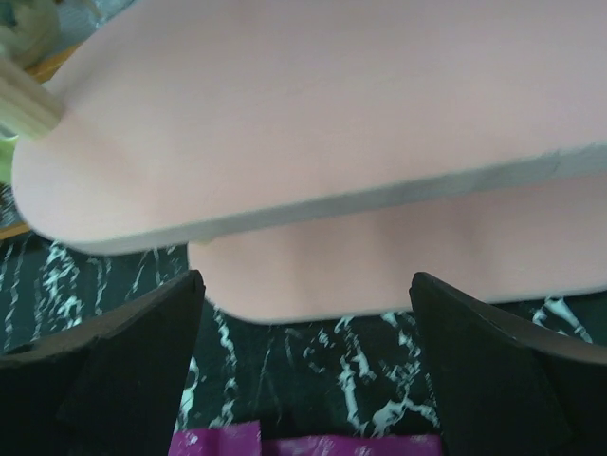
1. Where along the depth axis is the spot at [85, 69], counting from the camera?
216 mm
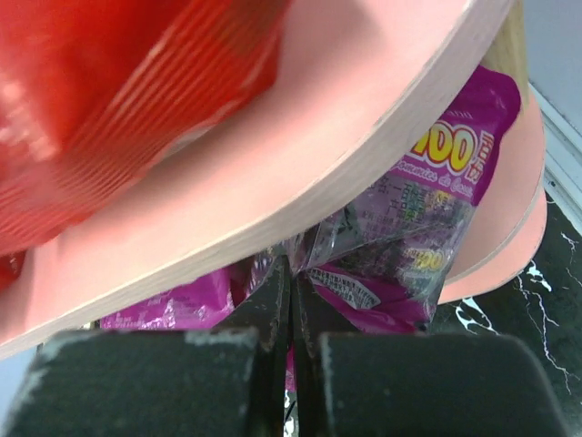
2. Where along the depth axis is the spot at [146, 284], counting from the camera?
103 mm
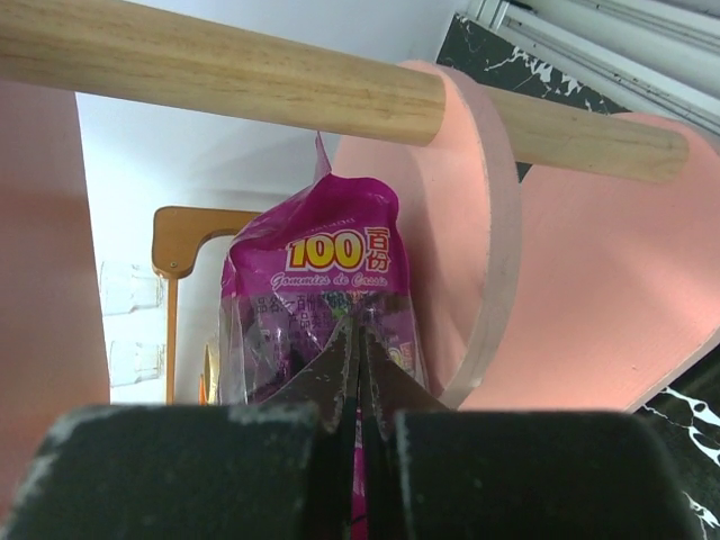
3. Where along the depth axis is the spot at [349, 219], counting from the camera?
173 mm
